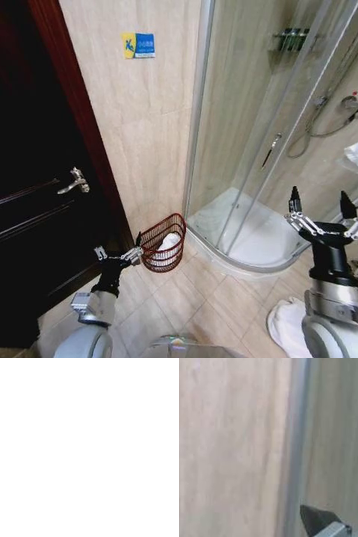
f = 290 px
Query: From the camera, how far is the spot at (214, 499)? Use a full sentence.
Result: From the lens, the spot at (214, 499) is about 65.6 cm away.
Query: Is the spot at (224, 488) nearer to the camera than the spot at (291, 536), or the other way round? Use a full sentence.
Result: The nearer to the camera, of the spot at (291, 536) and the spot at (224, 488), is the spot at (224, 488).
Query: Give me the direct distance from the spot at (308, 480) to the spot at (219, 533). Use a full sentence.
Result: From the spot at (308, 480) to the spot at (219, 533) it is 27.9 cm.
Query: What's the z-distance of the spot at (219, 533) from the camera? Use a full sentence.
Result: The camera sees the spot at (219, 533) at a depth of 69.0 cm.
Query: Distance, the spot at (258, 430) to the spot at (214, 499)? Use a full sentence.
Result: The vector from the spot at (258, 430) to the spot at (214, 499) has a length of 17.7 cm.
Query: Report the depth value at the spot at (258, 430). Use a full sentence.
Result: Looking through the camera, the spot at (258, 430) is about 74.0 cm away.
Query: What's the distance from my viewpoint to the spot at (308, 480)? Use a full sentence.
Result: The camera depth at the spot at (308, 480) is 83.5 cm.
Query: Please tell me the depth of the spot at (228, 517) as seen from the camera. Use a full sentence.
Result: The distance between the lens and the spot at (228, 517) is 70.3 cm.
